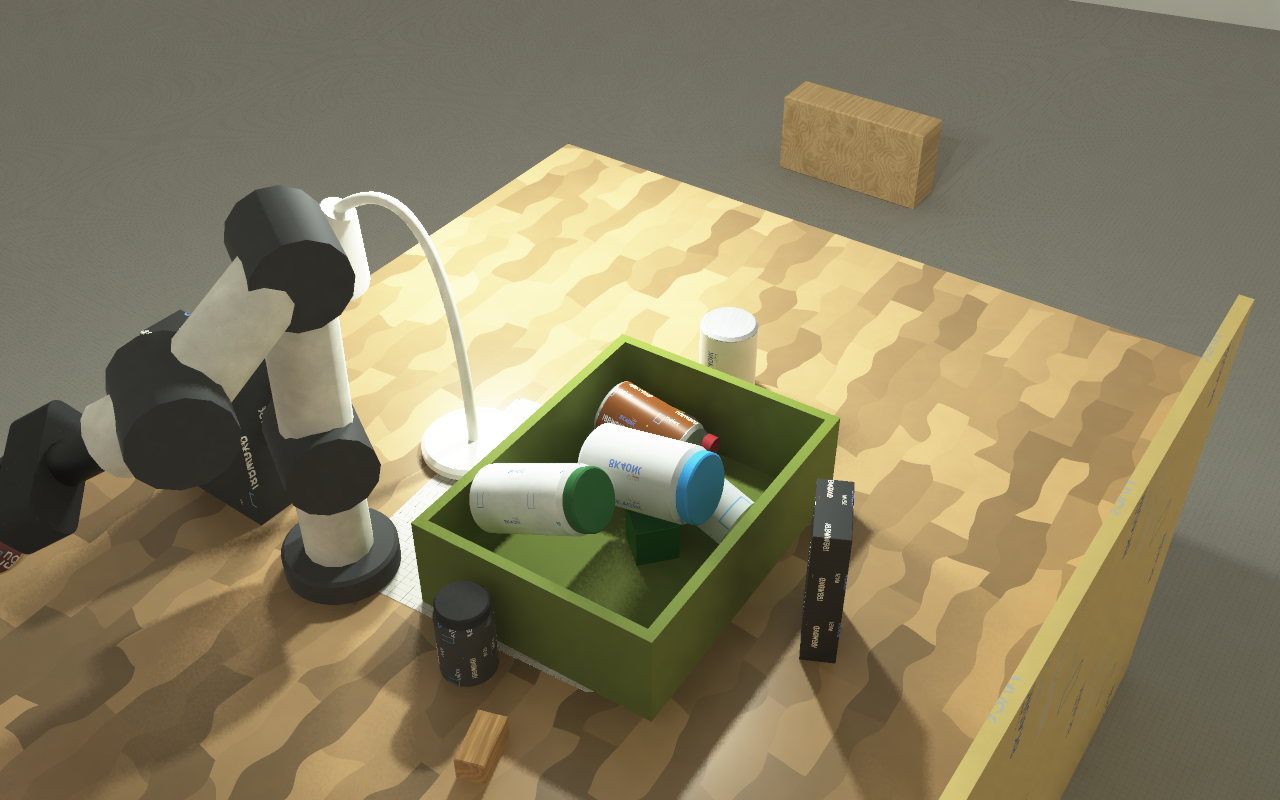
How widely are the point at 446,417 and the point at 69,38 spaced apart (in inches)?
122.04

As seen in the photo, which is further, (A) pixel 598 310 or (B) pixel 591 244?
(B) pixel 591 244

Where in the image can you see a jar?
(657, 473)

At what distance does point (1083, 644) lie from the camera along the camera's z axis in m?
1.519

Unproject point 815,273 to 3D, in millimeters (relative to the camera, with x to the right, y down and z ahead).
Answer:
(259, -187, 1994)

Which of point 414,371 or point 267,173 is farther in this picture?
point 267,173

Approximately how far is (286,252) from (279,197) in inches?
3.37

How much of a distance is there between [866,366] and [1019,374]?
203 mm

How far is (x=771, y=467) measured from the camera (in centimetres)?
163.6

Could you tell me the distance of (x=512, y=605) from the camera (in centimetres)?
139.0

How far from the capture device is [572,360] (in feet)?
6.005

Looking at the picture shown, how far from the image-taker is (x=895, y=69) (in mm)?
3986

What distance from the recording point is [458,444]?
166.7cm

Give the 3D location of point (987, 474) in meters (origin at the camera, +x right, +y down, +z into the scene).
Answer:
(0.425, 0.091, 1.651)

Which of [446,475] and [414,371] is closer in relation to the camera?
[446,475]

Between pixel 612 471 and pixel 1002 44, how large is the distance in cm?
312.8

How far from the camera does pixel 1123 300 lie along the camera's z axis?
305.8 cm

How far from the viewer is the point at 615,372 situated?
1.667 meters
